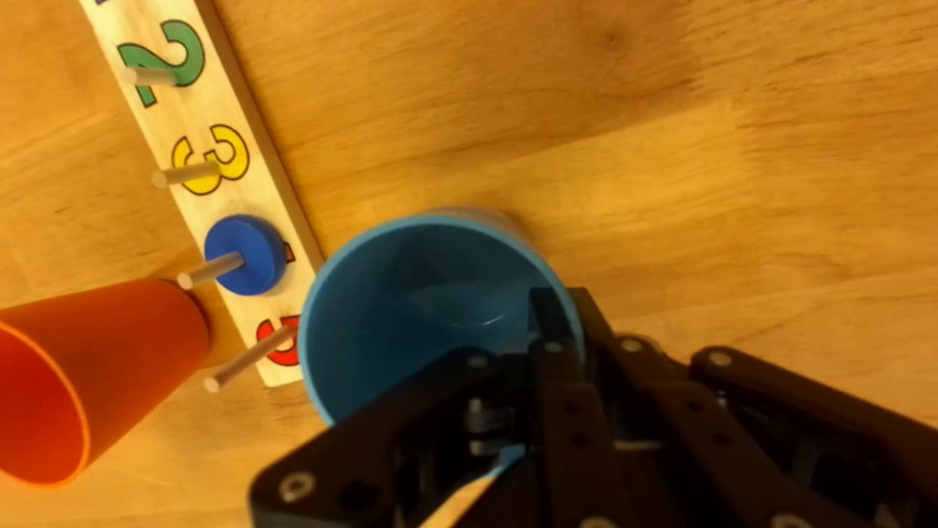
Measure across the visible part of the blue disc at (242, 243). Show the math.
Real span: about 3.7 cm
Edge pixels: (228, 216), (267, 292)
Span in pixels = sqrt((267 - 228)^2 + (292 - 216)^2) = 85 px
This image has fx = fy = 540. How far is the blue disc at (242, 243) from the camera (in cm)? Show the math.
Distance from the camera = focal length * real span / span in pixels = 540 * 3.7 / 85 = 23.5 cm
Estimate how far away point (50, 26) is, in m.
0.26
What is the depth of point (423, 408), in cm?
10.3
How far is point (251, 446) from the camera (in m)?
0.30
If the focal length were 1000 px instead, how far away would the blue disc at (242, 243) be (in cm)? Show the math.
Distance from the camera = focal length * real span / span in pixels = 1000 * 3.7 / 85 = 43.5 cm
